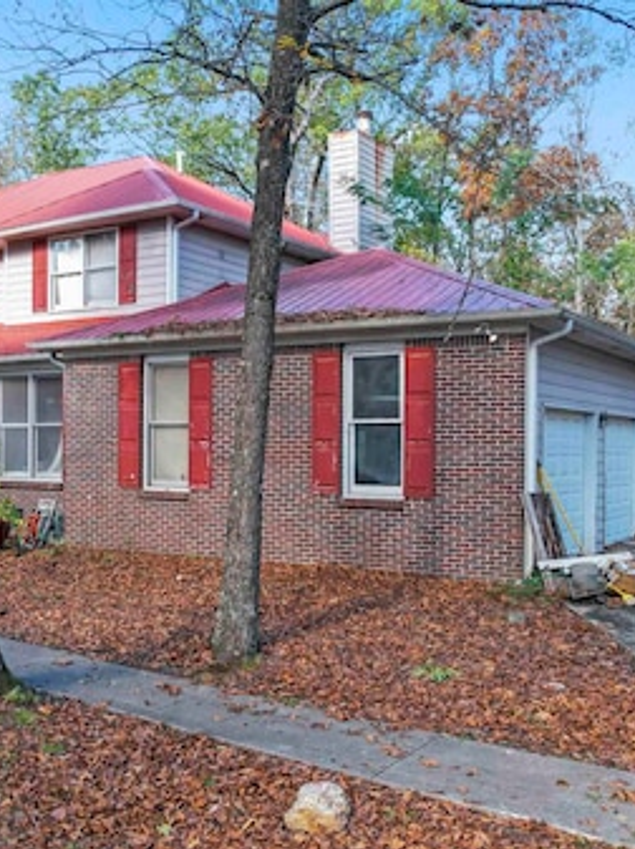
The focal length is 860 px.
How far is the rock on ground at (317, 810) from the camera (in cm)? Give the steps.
Endpoints: (284, 812), (351, 812)
Physical size: about 29.0 cm
Size in pixels = 351 - 284 = 67 px
Distance = focal length * physical size / size in pixels = 860 * 29.0 / 67 = 372.2 cm
